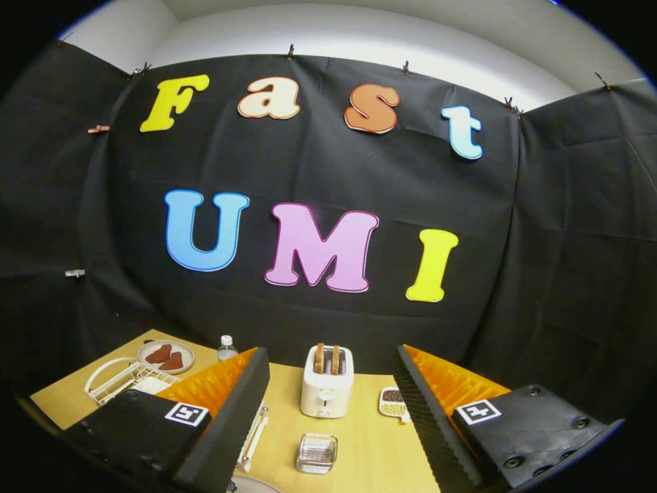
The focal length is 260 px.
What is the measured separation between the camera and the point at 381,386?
2.279ft

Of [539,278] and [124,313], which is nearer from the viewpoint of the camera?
[539,278]

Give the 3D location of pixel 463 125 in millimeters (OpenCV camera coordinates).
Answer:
(539, -564, 829)

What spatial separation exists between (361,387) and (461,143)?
1.059 m

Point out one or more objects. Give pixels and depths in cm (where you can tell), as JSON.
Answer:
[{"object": "white wire dish rack", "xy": [123, 379]}, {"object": "water bottle", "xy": [227, 345]}, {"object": "white toaster", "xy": [327, 382], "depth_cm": 51.4}, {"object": "wooden table", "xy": [369, 465]}, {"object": "small glass container", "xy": [316, 453]}]

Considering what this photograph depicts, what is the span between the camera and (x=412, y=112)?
0.820 metres

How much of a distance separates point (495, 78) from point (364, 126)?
0.913 m

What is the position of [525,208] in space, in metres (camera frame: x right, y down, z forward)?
(0.811, -0.181, 0.829)

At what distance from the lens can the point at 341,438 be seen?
450mm

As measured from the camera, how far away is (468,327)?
0.903 m

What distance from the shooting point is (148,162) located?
0.798 m

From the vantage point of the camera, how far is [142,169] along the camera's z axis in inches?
31.47

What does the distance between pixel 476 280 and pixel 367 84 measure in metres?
0.979

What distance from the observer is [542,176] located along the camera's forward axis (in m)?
0.750

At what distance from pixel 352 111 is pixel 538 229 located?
88.7 cm

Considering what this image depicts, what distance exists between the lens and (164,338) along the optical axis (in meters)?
0.806
